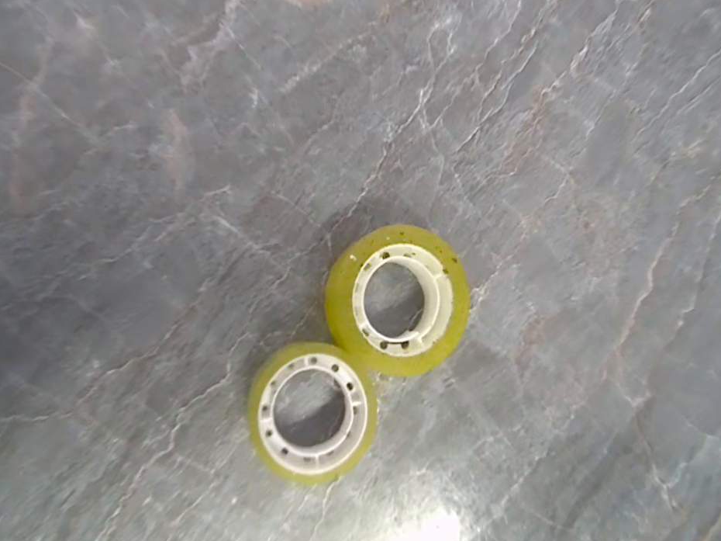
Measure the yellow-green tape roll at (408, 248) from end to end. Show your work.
Actual size ~ 4.9 cm
Edges: (326, 300), (470, 300)
Size in the image = 470 - 326 = 144 px
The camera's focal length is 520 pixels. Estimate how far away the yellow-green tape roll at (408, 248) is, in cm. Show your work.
Distance = focal length * actual size / size in the image = 520 * 4.9 / 144 = 17.7 cm
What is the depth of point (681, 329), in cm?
21.8
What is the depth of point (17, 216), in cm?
16.7
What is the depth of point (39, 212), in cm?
16.8
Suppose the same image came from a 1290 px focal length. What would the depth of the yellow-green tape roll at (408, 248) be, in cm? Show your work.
Distance = focal length * actual size / size in the image = 1290 * 4.9 / 144 = 43.9 cm
